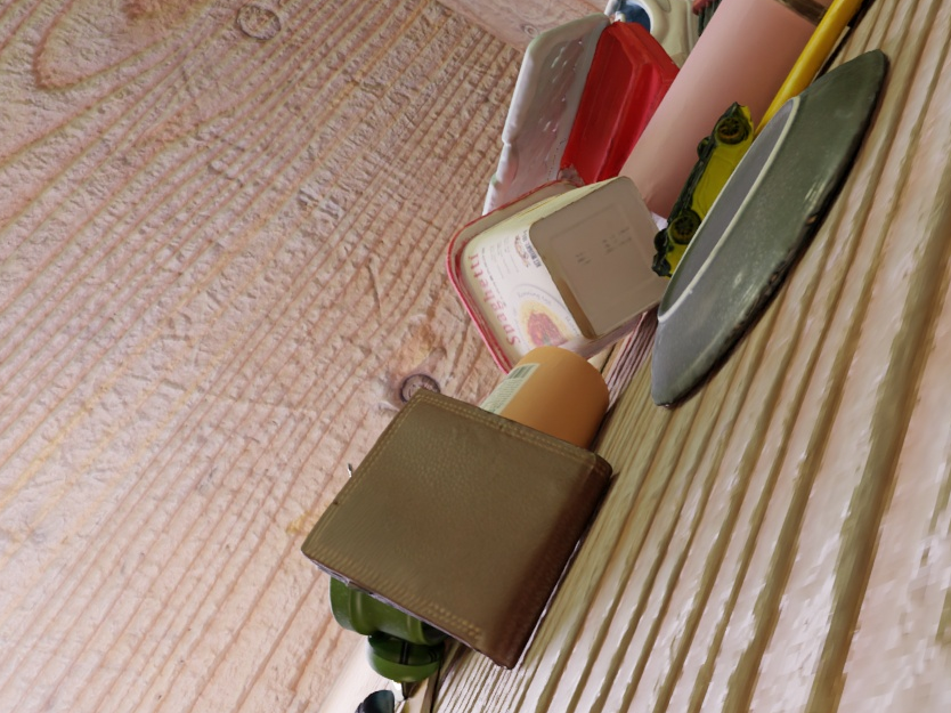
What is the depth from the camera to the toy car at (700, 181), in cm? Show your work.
Edge pixels: (747, 110), (653, 267)
Physical size across the line of sight: about 10.0 cm
Apparent size = sqrt((747 - 653)^2 + (267 - 110)^2) = 183 px
Focal length: about 1050 px
Depth = focal length * physical size / apparent size = 1050 * 10.0 / 183 = 57.4 cm
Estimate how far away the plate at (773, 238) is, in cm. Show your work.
Edge pixels: (872, 49), (654, 403)
Physical size across the line of sight: about 18.1 cm
Apparent size = sqrt((872 - 654)^2 + (403 - 49)^2) = 416 px
Depth = focal length * physical size / apparent size = 1050 * 18.1 / 416 = 45.7 cm
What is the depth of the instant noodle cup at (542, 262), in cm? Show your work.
Edge pixels: (467, 314), (656, 221)
Physical size across the line of sight: about 13.1 cm
Apparent size = sqrt((656 - 467)^2 + (314 - 221)^2) = 211 px
Depth = focal length * physical size / apparent size = 1050 * 13.1 / 211 = 65.2 cm
